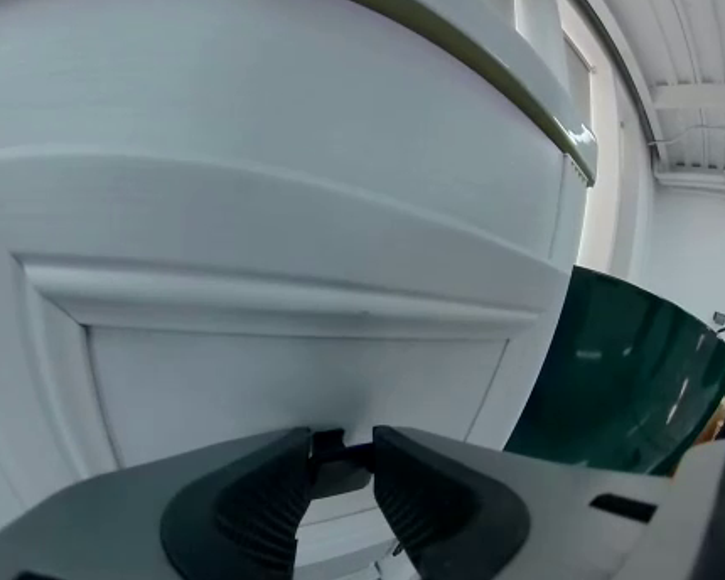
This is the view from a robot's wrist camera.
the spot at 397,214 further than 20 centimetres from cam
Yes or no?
No
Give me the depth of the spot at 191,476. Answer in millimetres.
52 millimetres
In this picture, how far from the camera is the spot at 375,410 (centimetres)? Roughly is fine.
11 centimetres
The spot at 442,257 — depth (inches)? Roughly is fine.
4 inches
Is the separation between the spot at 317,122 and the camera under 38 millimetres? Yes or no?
No
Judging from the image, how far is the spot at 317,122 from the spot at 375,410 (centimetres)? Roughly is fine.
12 centimetres
